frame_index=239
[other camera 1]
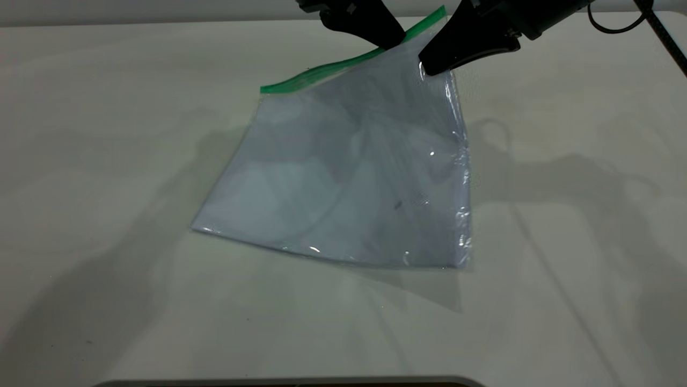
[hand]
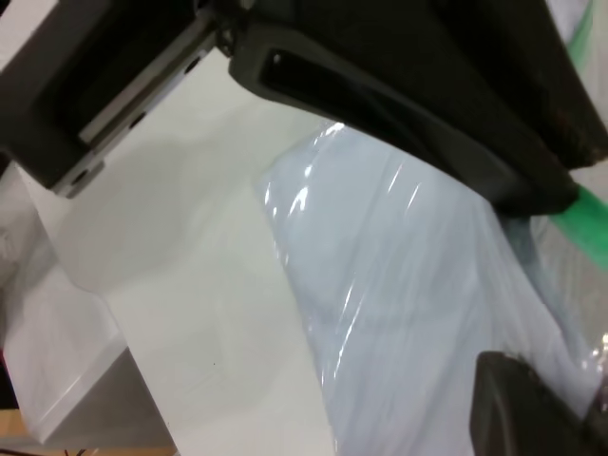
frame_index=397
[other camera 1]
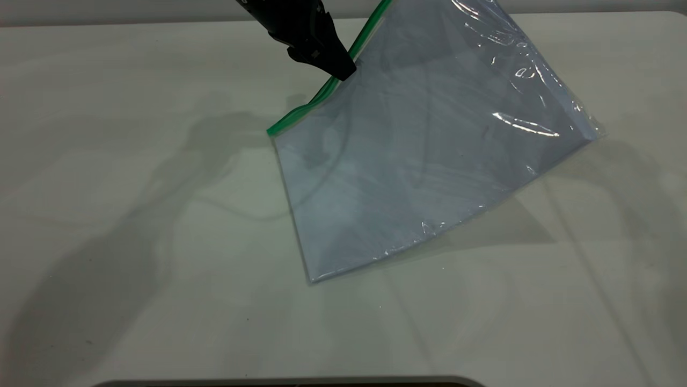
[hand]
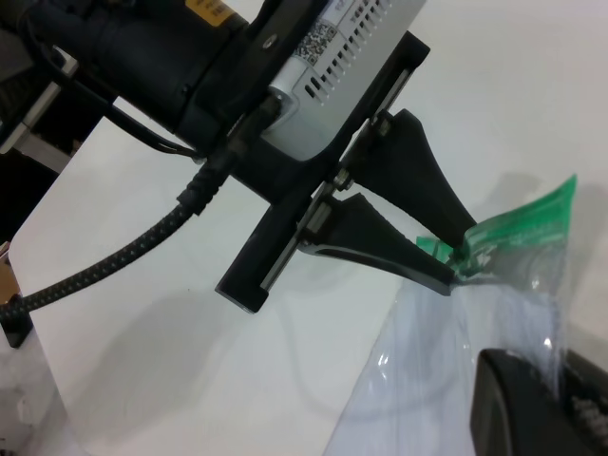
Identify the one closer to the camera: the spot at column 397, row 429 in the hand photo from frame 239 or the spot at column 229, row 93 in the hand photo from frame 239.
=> spot at column 397, row 429 in the hand photo from frame 239
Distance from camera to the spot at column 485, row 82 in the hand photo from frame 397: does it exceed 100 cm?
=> no
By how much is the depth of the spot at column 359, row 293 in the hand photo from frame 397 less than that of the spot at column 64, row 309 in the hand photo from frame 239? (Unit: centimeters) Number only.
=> 53.7
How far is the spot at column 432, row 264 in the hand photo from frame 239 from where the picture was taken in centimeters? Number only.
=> 31.2
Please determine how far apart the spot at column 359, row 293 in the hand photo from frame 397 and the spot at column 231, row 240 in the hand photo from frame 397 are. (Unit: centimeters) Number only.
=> 15.7
